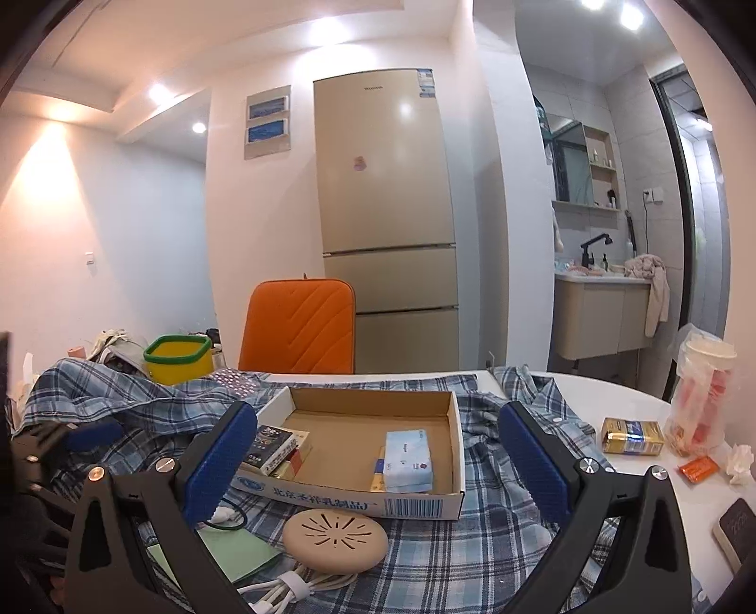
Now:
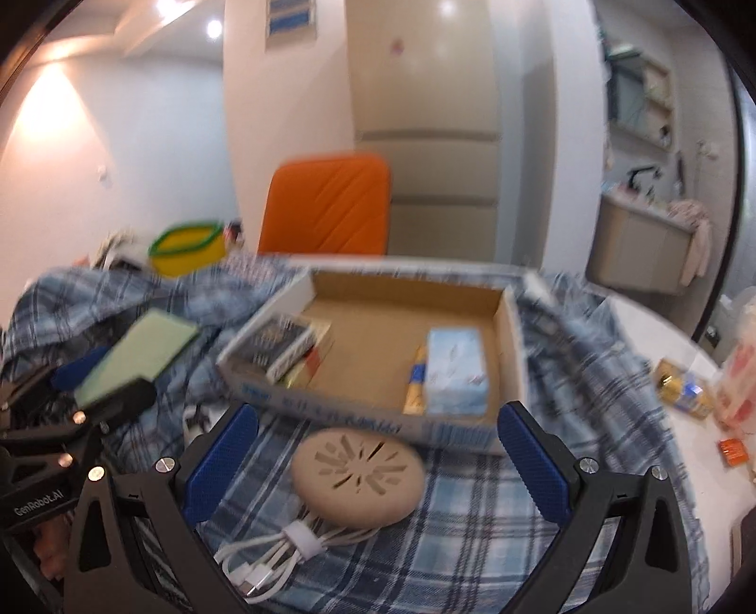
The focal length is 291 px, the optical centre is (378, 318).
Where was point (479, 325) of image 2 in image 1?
[431, 425]
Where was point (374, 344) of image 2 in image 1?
[345, 447]
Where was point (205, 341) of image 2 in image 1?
hidden
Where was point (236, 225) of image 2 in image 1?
[214, 333]
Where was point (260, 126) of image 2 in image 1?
[238, 237]
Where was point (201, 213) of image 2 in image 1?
[180, 316]
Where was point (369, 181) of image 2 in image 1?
[336, 304]
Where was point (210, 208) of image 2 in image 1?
[189, 311]
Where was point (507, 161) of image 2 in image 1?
[466, 262]
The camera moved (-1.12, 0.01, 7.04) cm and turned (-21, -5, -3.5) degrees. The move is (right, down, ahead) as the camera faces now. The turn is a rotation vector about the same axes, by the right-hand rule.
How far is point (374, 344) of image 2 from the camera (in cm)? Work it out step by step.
In image 1: (345, 447)
Lens distortion: too large to triangulate
Depth ≈ 29.1 cm
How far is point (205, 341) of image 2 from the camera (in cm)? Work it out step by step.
In image 1: hidden, so can't triangulate
Depth ≈ 27.4 cm
